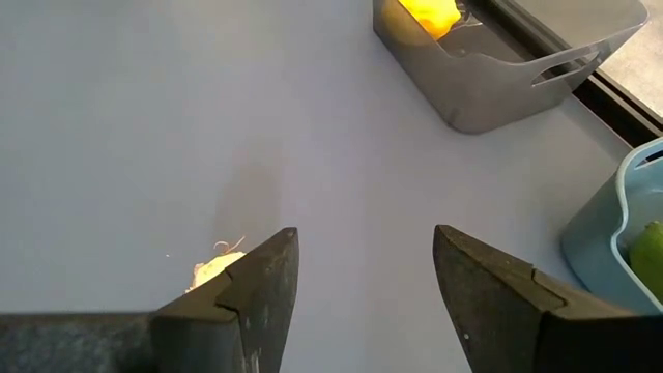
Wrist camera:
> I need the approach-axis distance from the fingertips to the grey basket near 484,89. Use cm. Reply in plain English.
The fingertips would come level with the grey basket near 484,89 after a forward move of 15.4 centimeters.
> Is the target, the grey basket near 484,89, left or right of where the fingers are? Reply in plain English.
Measured against the claw, the grey basket near 484,89 lies right.
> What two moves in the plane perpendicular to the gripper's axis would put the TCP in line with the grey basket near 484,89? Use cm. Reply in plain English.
The in-plane displacement from the gripper axis to the grey basket near 484,89 amounts to 9.9 centimeters to the right and 3.7 centimeters up.
